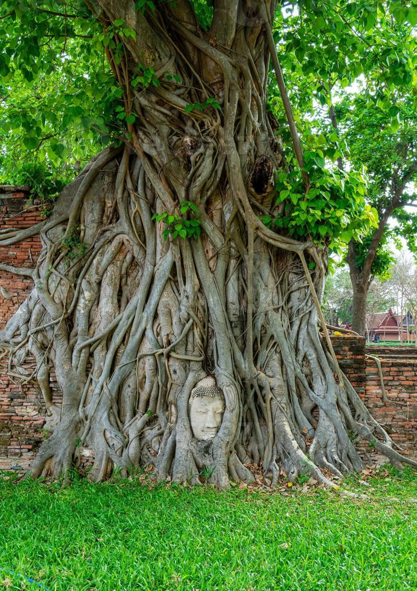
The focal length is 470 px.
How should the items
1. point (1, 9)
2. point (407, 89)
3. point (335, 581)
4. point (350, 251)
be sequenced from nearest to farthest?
point (335, 581), point (1, 9), point (407, 89), point (350, 251)

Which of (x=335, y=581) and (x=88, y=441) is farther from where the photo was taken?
(x=88, y=441)

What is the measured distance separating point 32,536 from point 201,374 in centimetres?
223

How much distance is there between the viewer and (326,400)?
16.6 feet

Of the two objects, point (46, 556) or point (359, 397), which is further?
point (359, 397)

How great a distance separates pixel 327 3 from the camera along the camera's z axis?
16.0 feet

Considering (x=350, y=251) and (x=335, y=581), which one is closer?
(x=335, y=581)

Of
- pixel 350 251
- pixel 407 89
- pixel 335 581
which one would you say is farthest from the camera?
pixel 350 251

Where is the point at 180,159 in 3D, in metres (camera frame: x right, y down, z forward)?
(-0.30, -1.49, 5.17)

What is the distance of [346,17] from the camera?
5609 millimetres

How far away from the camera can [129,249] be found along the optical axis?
5508 millimetres

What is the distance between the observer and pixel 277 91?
6297 mm

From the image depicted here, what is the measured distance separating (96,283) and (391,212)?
7.65m

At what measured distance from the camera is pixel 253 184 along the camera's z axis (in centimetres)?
519

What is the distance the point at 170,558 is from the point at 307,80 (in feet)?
21.7

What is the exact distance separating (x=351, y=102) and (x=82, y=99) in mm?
6950

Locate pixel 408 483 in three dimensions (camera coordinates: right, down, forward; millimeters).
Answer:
(1982, 1871, 4676)

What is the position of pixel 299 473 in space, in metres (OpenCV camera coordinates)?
(0.87, 1.72, 4.55)

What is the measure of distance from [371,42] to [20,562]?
18.7 feet

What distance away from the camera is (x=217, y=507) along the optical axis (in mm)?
3807

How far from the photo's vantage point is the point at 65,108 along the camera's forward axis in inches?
179

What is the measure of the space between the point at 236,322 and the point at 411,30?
579 cm

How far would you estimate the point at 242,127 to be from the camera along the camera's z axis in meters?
5.19
